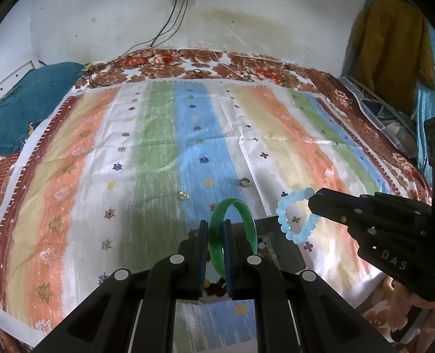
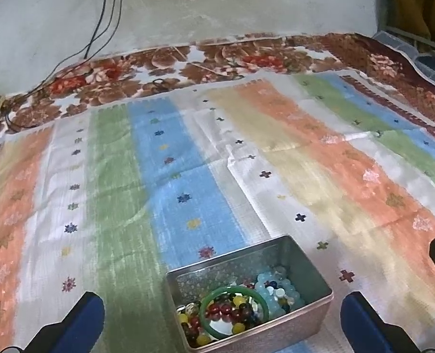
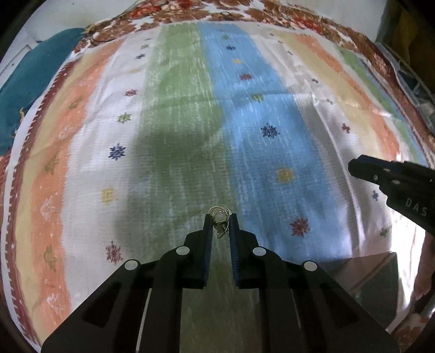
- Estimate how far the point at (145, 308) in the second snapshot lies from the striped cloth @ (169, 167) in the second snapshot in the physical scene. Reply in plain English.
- The point at (145, 308) in the second snapshot lies at a distance from the striped cloth @ (169, 167) in the second snapshot of about 28.1 centimetres.
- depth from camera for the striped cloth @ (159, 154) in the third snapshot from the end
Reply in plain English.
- The striped cloth @ (159, 154) in the third snapshot from the end lies at roughly 37.7 centimetres from the camera.
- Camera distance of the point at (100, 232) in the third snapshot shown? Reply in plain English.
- The distance from the camera to the point at (100, 232) in the third snapshot shown is 13.2 centimetres.
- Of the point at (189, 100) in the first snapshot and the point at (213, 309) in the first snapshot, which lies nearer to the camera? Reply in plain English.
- Weighing the point at (189, 100) in the first snapshot against the point at (213, 309) in the first snapshot for camera distance, the nearer is the point at (213, 309) in the first snapshot.
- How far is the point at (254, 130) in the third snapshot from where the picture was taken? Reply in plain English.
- Seen from the camera, the point at (254, 130) in the third snapshot lies at a depth of 19.3 centimetres.
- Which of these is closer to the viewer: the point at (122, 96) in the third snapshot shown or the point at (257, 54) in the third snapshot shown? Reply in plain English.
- Weighing the point at (122, 96) in the third snapshot shown against the point at (257, 54) in the third snapshot shown for camera distance, the nearer is the point at (122, 96) in the third snapshot shown.
